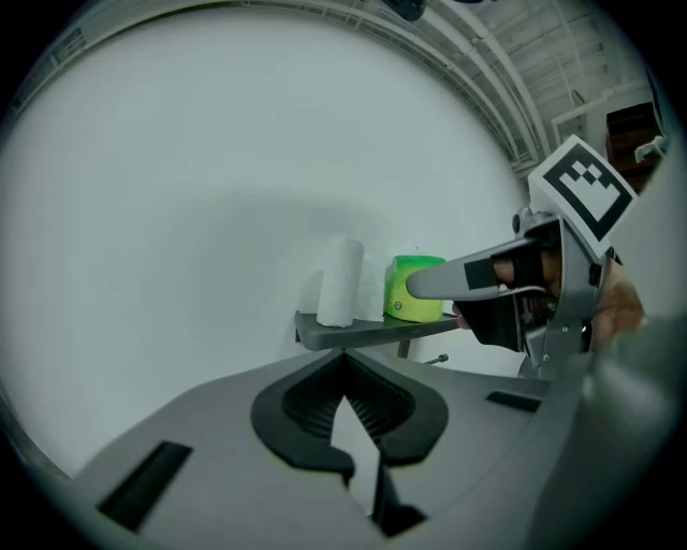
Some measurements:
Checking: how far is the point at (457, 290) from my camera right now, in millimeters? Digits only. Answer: 96
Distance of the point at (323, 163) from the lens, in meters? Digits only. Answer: 0.25
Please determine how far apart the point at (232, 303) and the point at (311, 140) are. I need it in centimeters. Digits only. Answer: 30
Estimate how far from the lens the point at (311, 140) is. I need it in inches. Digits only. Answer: 9
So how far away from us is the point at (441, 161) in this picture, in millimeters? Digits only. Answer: 390
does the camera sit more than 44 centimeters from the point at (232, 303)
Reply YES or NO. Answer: NO
